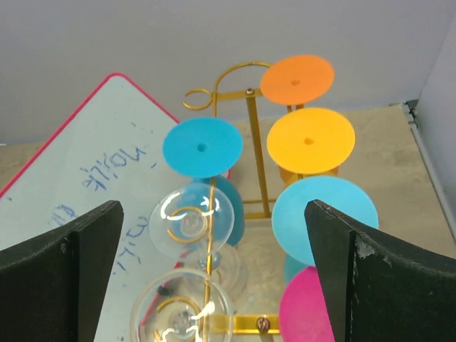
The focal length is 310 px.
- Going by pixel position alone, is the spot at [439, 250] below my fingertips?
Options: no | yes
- yes
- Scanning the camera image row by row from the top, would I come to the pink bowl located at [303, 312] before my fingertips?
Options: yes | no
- no
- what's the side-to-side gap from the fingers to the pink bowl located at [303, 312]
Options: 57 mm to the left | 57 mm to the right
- 57 mm to the right
